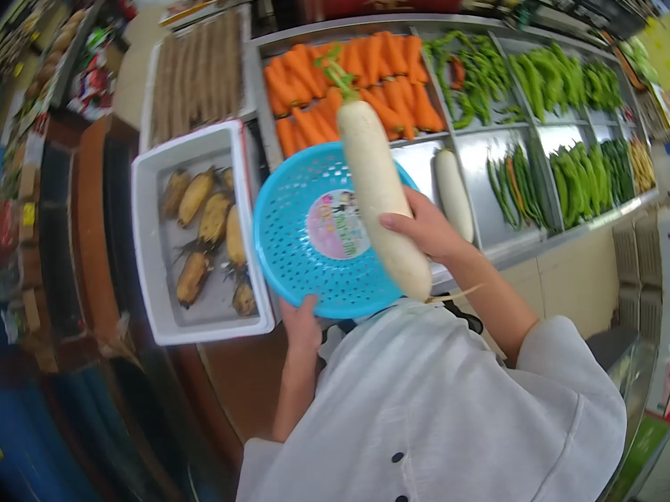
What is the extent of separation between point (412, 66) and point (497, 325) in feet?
2.356

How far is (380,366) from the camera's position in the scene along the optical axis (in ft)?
1.133

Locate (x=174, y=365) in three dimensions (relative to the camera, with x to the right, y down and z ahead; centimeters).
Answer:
(-94.3, 65.9, 128.1)

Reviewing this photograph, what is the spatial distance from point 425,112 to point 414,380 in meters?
0.689

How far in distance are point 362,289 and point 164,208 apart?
1.920 feet

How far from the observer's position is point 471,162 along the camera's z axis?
2.401 feet

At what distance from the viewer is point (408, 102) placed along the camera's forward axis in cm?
66.8

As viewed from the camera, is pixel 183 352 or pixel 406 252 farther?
pixel 183 352

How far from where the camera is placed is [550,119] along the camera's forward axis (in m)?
0.685

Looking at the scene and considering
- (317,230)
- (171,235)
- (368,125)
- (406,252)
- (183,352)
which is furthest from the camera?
(183,352)

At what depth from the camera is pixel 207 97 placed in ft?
2.199

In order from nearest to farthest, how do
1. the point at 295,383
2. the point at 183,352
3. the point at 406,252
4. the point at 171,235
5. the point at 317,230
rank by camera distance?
1. the point at 406,252
2. the point at 295,383
3. the point at 317,230
4. the point at 171,235
5. the point at 183,352

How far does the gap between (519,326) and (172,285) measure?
787mm

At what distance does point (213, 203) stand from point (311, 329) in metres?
0.427

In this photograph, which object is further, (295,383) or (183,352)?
(183,352)

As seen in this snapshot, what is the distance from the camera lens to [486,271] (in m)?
0.326

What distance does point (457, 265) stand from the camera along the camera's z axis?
1.140 feet

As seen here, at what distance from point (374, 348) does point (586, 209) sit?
94.4 centimetres

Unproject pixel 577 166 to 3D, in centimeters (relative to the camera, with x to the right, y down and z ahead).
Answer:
(85.1, -30.2, 64.2)

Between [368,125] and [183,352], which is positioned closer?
[368,125]

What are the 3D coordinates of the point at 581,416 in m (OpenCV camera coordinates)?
(0.212, 0.147, 0.128)

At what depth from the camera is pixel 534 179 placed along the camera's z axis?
74.5 centimetres

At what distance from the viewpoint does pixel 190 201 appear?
25.34 inches
